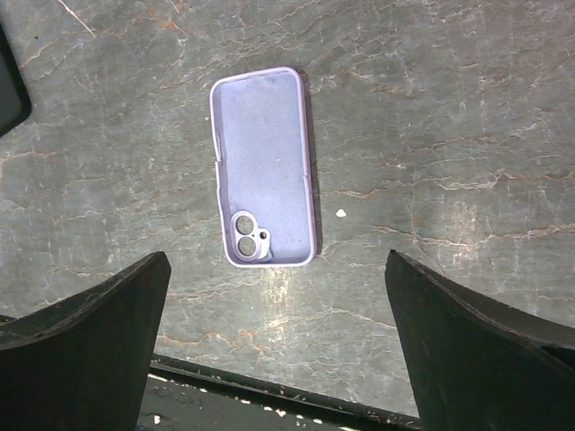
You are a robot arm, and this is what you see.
What's the range from the camera to the phone case seen at 258,98?
1) 9.7 cm 2) 14.3 cm 3) 20.9 cm 4) 30.6 cm
-> 4)
What is the length of the phone case seen at 258,98 at its widest or tallest, whichever is longer?
1) 10.7 cm 2) 15.6 cm
-> 2)
